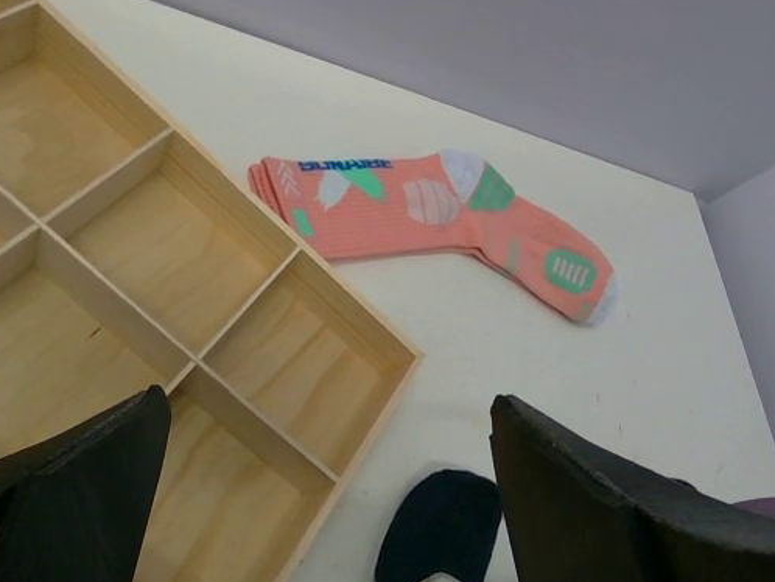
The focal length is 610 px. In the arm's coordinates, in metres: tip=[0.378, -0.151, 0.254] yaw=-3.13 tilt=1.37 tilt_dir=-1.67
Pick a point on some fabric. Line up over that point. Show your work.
Fabric: at (444, 201)
Where the gripper would land: (127, 528)
Offset right in the image ≈ 0.209 m
Offset up in the image ≈ 0.286 m
Image right, in the arm's axes = (cos(yaw), sin(yaw)) = (cos(-3.13), sin(-3.13)) = (-1.000, -0.012)
Image up, in the arm's axes = (-sin(yaw), cos(yaw)) = (0.012, -1.000)
Move = offset right × image right + offset up × image up = 0.209 × (-1.000, -0.012) + 0.286 × (0.012, -1.000) = (-0.206, -0.289) m
Target = tip + move = (0.378, -0.151) + (-0.206, -0.289) = (0.172, -0.440) m
Distance to move = √((-0.206)² + (-0.289)²) = 0.355 m
Lined up to begin with (within 0.02 m)? 0.355 ≥ 0.02, so no
